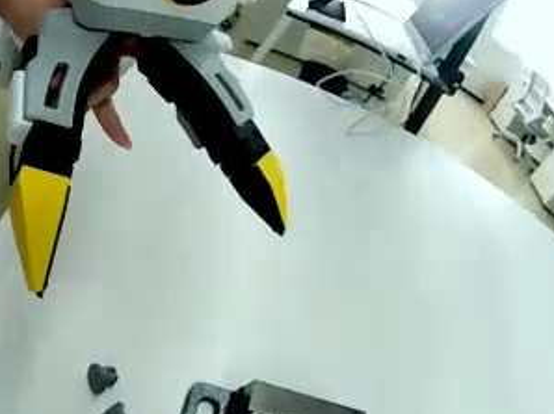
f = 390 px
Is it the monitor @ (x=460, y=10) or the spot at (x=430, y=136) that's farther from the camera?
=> I think the spot at (x=430, y=136).
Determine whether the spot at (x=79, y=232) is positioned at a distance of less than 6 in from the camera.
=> No.
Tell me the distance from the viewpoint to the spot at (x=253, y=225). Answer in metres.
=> It's about 0.346 m away.
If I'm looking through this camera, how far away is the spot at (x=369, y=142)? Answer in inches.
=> About 21.8 in.
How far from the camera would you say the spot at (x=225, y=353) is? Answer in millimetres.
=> About 252 mm from the camera.
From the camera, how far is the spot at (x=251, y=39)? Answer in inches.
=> Roughly 100.5 in from the viewpoint.
